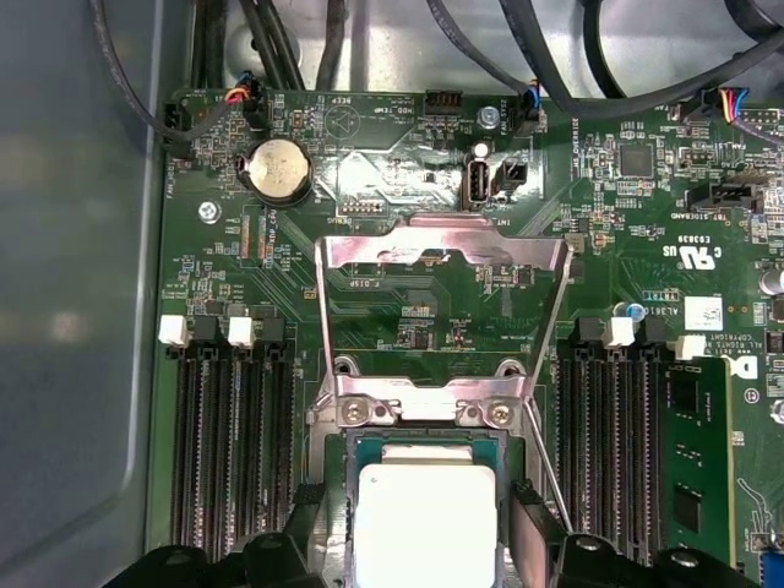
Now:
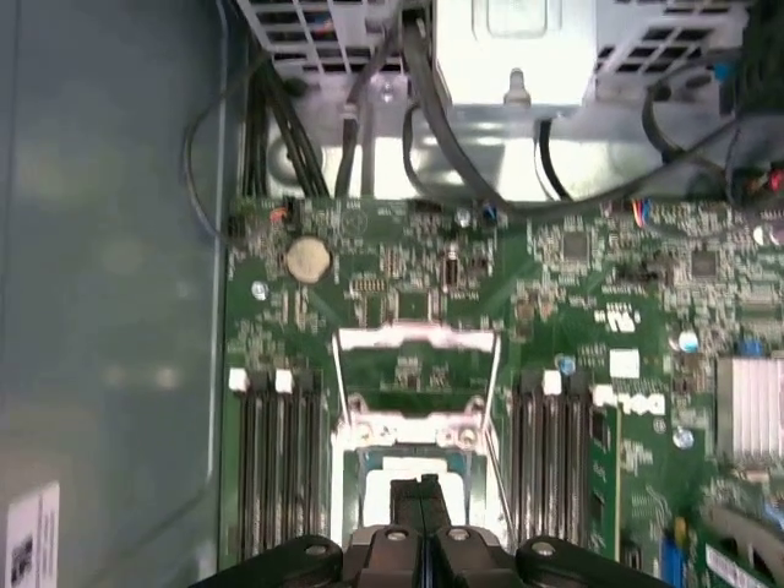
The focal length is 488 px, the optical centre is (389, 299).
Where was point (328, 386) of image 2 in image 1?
[305, 346]
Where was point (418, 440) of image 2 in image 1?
[431, 417]
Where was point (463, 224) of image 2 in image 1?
[489, 127]
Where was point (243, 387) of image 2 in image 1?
[180, 340]
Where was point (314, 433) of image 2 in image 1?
[283, 412]
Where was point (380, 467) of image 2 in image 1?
[377, 459]
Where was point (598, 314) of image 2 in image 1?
[667, 247]
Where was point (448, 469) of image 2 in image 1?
[474, 459]
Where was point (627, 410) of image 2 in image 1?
hidden
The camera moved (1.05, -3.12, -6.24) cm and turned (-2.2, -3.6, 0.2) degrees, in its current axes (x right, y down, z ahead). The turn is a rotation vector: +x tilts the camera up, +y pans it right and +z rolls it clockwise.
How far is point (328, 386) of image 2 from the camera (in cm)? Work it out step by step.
Match in image 1: (305, 346)
Lens distortion: small
Without the rotation = (305, 346) rotated by (2.2, 3.6, -0.2) degrees = (337, 327)
Shift in y = 327 − 386 = -59 px
Pixels from centre = 327 − 299 = 28 px
Depth = (focal length × move down − pixels from centre × move ahead) / shift = (488 × (-3.12) − 28 × (-6.24)) / (-59) = (-1522.56 − (-174.72)) / (-59) = -1347.84 / (-59) = 22.8 cm
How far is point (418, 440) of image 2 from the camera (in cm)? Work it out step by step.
Match in image 1: (431, 417)
Lens distortion: small
Without the rotation = (431, 417) rotated by (2.2, 3.6, -0.2) degrees = (462, 398)
Shift in x = 462 − 418 = 44 px
Pixels from centre = 462 − 389 = 73 px
Depth = (focal length × move right − pixels from centre × move ahead) / shift = (488 × 1.05 − 73 × (-6.24)) / 44 = (512.4 − (-455.52)) / 44 = 967.92 / 44 = 22.0 cm
